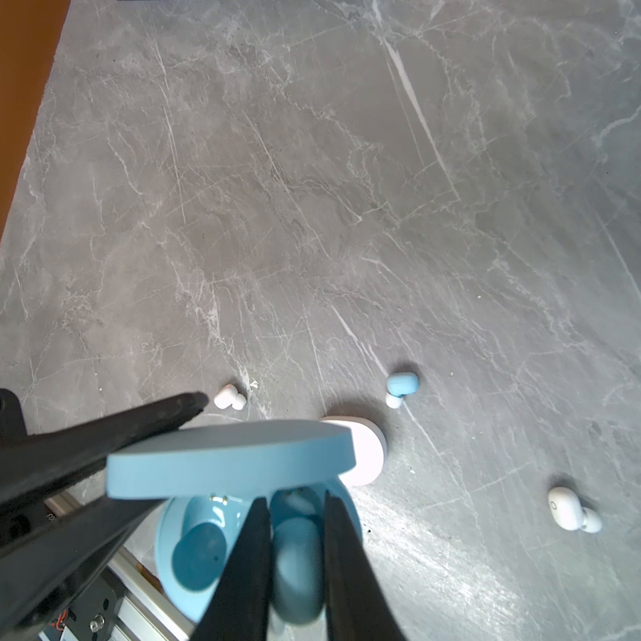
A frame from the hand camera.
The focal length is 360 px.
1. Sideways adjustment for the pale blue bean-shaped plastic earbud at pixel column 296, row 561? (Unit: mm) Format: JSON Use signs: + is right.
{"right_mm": -1}
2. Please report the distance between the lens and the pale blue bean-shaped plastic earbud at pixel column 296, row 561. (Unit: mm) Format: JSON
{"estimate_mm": 74}
